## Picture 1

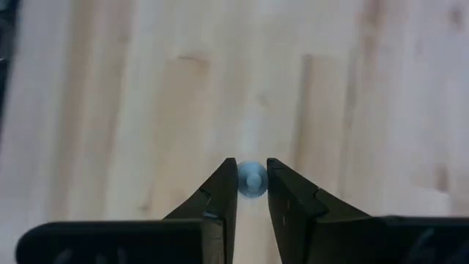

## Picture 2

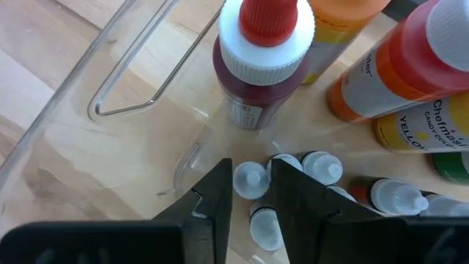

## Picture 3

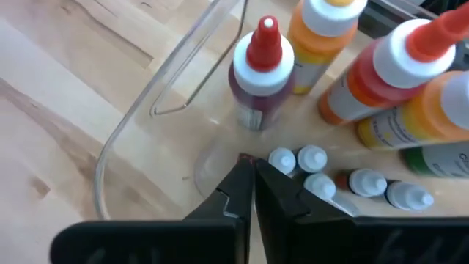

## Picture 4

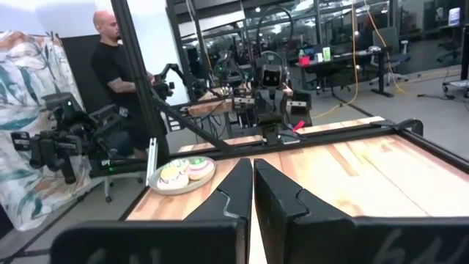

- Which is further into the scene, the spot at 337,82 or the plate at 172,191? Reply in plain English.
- My answer is the spot at 337,82.
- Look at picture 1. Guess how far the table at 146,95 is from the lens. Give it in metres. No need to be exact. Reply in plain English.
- About 0.24 m.
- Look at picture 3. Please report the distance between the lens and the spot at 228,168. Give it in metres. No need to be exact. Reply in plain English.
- It's roughly 0.20 m from the lens.
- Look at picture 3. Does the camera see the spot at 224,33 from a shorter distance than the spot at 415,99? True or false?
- False.
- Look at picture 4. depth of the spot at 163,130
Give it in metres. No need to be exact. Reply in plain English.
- The spot at 163,130 sits about 0.79 m away.
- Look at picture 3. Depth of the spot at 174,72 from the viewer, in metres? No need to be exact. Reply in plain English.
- It's roughly 0.22 m from the lens.
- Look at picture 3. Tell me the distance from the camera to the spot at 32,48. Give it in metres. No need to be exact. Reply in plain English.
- Looks like 0.23 m.
